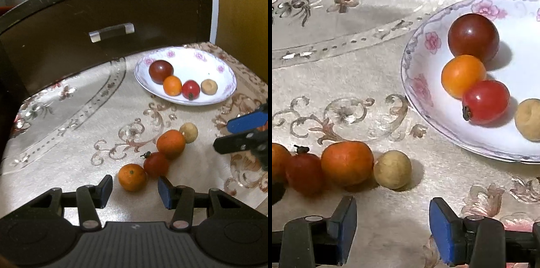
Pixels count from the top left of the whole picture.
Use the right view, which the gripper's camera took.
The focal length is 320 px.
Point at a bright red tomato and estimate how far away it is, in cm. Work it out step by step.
Position in the image: (486, 102)
Opposite edges: (462, 104), (510, 100)
Span in the image = √((510 - 462)² + (104 - 100)²) = 48 px
Physical span ≈ 3.1 cm
Distance = focal length × physical span / span in the image = 320 × 3.1 / 48 = 20.7 cm
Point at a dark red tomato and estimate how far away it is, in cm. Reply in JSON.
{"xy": [473, 37], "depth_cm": 22.5}
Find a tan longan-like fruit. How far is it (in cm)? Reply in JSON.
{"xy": [535, 119], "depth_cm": 18.5}
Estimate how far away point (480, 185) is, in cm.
19.5
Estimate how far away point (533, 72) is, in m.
0.23
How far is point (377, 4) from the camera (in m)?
0.34
